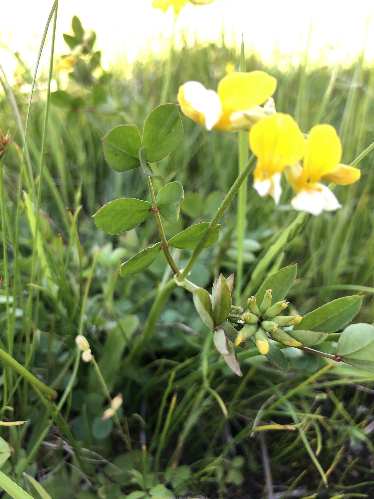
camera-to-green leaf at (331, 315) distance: 8 centimetres
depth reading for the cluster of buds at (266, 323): 7 centimetres
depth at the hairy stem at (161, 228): 8 centimetres
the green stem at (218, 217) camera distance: 7 centimetres
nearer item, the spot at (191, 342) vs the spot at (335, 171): the spot at (335, 171)
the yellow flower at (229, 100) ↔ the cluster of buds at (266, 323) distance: 4 centimetres
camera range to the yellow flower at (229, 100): 7 centimetres
